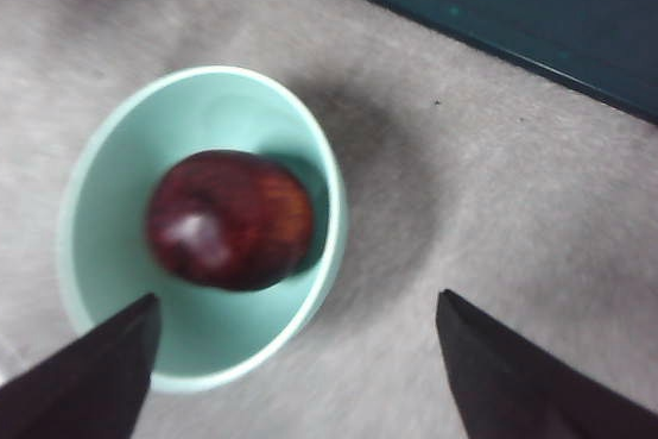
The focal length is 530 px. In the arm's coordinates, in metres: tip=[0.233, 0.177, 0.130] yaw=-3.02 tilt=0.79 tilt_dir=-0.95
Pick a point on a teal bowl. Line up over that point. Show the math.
Teal bowl: at (220, 333)
Where the gripper would land: (411, 326)
Offset right in the image ≈ -0.075 m
Offset up in the image ≈ -0.003 m
Image right, in the arm's axes = (cos(yaw), sin(yaw)) = (cos(-3.02), sin(-3.02)) = (-0.993, -0.121)
Image up, in the arm's axes = (-sin(yaw), cos(yaw)) = (0.121, -0.993)
Move = offset right × image right + offset up × image up = -0.075 × (-0.993, -0.121) + (-0.003) × (0.121, -0.993) = (0.074, 0.012) m
Target = tip + move = (0.233, 0.177) + (0.074, 0.012) = (0.307, 0.189) m
Distance to move = √(0.074² + 0.012²) = 0.075 m
Lined up before the move (within 0.02 m)? 0.075 ≥ 0.02, so no
